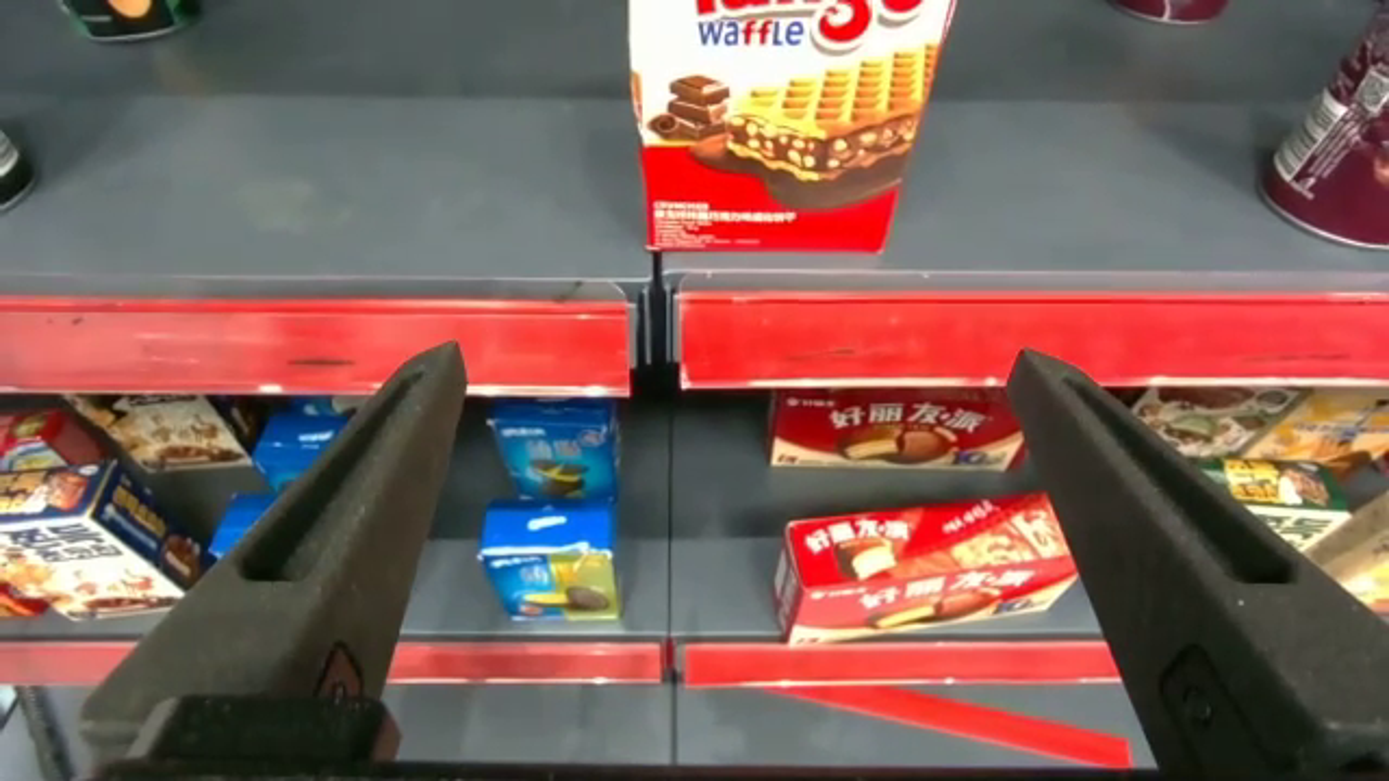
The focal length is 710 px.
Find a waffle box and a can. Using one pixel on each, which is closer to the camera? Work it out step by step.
Waffle box: at (778, 83), depth ≈ 22.8 cm
Can: at (1324, 187), depth ≈ 28.3 cm
Comparison: 22.8 < 28.3
Closer to the camera: waffle box
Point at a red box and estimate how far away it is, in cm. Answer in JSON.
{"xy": [923, 426], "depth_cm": 64.0}
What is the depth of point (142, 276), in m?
0.29
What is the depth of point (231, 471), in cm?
64.6
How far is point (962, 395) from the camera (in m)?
0.61
